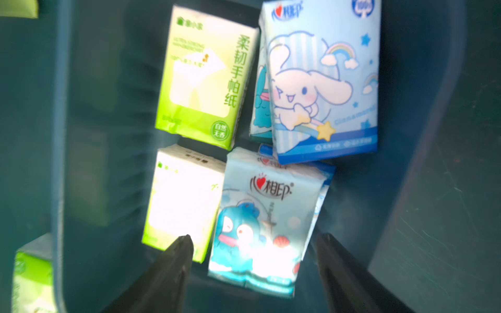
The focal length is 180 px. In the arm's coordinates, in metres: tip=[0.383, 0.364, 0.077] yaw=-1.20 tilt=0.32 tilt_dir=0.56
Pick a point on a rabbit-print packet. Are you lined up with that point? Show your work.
Rabbit-print packet: pixel (322, 81)
Going straight down, the gripper lands at: (252, 241)
Gap right in the image ≈ 0.034 m
Gap up in the image ≈ 0.082 m
Image right, in the arm's axes = (cos(yaw), sin(yaw)) = (cos(-1.20), sin(-1.20)) = (0.362, -0.932)
Image up, in the arm's axes = (-sin(yaw), cos(yaw)) = (0.932, 0.362)
Move = gap right × image right + gap up × image up = 0.034 × (0.362, -0.932) + 0.082 × (0.932, 0.362) = (0.089, -0.002) m
New position = tip + move = (0.383, 0.364) + (0.089, -0.002) = (0.472, 0.362) m
Length of the move = √(0.089² + (-0.002)²) = 0.089 m
Lined up (within 0.02 m)? 0.089 ≥ 0.02, so no
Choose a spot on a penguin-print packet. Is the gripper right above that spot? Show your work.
Penguin-print packet: pixel (265, 217)
Going straight down, the gripper lands at: (252, 241)
Gap right in the image ≈ 0.008 m
Gap up in the image ≈ 0.014 m
Image right, in the arm's axes = (cos(yaw), sin(yaw)) = (cos(-1.20), sin(-1.20)) = (0.362, -0.932)
Image up, in the arm's axes = (-sin(yaw), cos(yaw)) = (0.932, 0.362)
Move = gap right × image right + gap up × image up = 0.008 × (0.362, -0.932) + 0.014 × (0.932, 0.362) = (0.016, -0.002) m
New position = tip + move = (0.383, 0.364) + (0.016, -0.002) = (0.399, 0.362) m
Length of the move = √(0.016² + (-0.002)²) = 0.016 m
Lined up (within 0.02 m)? 0.016 < 0.02, so yes
